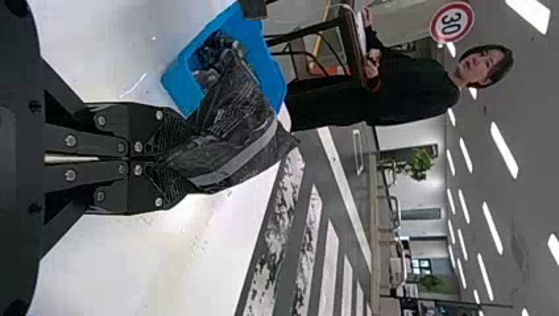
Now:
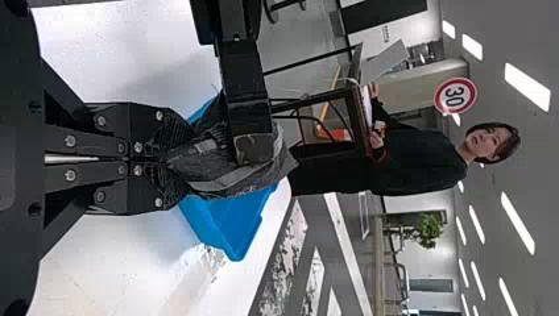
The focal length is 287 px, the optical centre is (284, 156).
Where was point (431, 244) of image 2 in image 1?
[422, 176]
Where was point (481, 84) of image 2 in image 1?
[479, 9]
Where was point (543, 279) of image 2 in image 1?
[522, 199]
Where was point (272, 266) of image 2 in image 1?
[274, 201]
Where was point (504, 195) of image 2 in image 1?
[494, 124]
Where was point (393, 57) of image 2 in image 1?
out of view
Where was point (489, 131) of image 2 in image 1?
[483, 53]
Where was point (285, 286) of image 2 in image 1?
[287, 219]
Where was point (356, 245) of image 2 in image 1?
[351, 180]
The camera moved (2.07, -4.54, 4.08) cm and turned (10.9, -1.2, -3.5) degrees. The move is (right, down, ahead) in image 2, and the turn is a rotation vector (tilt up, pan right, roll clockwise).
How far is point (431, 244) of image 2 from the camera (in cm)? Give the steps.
Same point in image 1: (422, 176)
Lens distortion: small
Corrected for the turn = (422, 176) rotated by (-10.9, 1.2, 3.5) degrees = (431, 242)
Disparity in y = 242 - 244 = -2 px, too small to triangulate
Depth by eye ≈ 807.3 cm
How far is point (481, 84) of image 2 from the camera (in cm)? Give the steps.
Same point in image 1: (479, 9)
Lens distortion: small
Corrected for the turn = (479, 9) rotated by (-10.9, 1.2, 3.5) degrees = (480, 82)
Disparity in y = 82 - 84 = -2 px, too small to triangulate
Depth by eye ≈ 509.0 cm
